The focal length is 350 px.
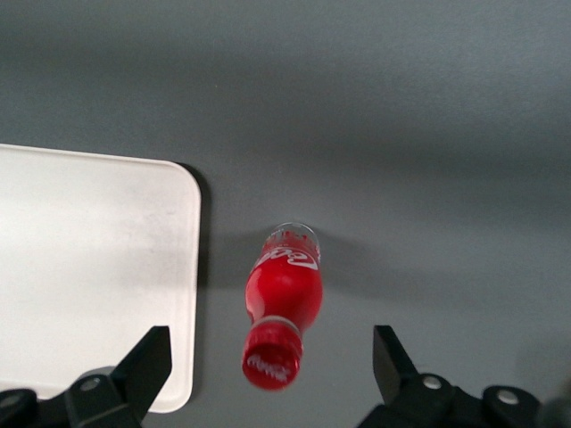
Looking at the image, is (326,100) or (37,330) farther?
(37,330)

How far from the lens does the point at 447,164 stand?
309mm

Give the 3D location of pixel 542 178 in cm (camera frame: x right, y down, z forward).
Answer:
(23.0, -3.3, 31.0)

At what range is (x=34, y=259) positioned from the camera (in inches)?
13.30

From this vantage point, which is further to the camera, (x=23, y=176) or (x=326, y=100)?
(x=23, y=176)

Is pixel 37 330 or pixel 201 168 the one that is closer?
pixel 201 168

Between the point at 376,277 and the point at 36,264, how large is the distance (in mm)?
336

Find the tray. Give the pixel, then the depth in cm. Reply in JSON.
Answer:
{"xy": [80, 267], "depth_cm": 33.8}

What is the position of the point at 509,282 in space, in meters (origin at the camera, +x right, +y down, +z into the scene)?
(0.213, 0.066, 0.329)

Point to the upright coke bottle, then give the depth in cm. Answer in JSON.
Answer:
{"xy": [282, 308], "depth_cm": 18.4}

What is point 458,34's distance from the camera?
28.9 cm

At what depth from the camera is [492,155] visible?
12.08 inches

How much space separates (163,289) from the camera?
1.116ft

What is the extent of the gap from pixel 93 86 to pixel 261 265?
232 mm

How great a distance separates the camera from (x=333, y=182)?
0.315 meters

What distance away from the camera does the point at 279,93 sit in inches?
11.88

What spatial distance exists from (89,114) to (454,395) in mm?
344

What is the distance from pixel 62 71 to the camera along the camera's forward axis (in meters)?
0.303

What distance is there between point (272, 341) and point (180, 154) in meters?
0.218
